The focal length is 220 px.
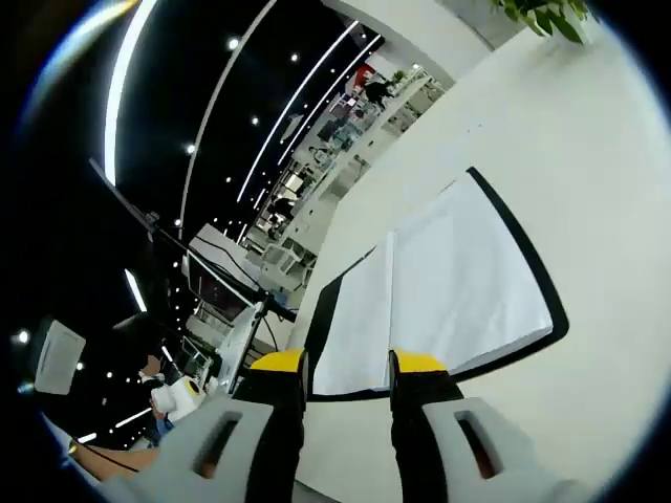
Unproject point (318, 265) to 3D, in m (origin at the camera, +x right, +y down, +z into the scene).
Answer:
(-0.095, 0.034, 0.815)

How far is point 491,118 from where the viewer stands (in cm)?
33.0

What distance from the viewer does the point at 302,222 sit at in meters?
2.767

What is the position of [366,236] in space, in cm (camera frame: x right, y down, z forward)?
(5.9, -5.3, 57.6)

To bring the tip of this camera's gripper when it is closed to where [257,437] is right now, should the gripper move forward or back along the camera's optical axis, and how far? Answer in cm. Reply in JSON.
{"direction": "back", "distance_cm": 8.3}

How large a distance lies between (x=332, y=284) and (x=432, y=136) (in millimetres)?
534

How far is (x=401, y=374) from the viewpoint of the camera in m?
0.084

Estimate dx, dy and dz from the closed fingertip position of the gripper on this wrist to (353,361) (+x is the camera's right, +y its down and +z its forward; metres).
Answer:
(0.011, 0.094, 0.179)

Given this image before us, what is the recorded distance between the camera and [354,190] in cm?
105.4

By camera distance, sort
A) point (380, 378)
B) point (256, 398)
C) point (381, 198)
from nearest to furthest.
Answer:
point (256, 398), point (380, 378), point (381, 198)

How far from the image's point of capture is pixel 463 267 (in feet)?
0.750

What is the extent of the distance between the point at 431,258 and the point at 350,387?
0.213 meters

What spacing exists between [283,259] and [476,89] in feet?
10.371

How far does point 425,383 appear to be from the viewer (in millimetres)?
75

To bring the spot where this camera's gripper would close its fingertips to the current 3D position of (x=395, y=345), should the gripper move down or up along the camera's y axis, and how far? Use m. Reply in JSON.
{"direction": "down", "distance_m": 0.047}

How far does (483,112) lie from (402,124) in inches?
169.50

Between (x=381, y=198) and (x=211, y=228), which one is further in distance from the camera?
(x=211, y=228)

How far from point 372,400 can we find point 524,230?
0.883ft

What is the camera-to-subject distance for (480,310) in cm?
17.7

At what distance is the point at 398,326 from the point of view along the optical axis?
269 millimetres

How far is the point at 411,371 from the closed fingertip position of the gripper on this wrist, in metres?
0.049

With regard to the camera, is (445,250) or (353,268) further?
(353,268)

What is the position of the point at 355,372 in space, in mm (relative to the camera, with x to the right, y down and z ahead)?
(17, 165, 283)

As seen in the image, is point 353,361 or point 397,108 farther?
point 397,108

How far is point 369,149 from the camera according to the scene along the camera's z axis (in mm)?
2158

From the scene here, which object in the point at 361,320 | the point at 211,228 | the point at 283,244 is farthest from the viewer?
the point at 211,228

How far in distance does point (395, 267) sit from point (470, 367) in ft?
0.702
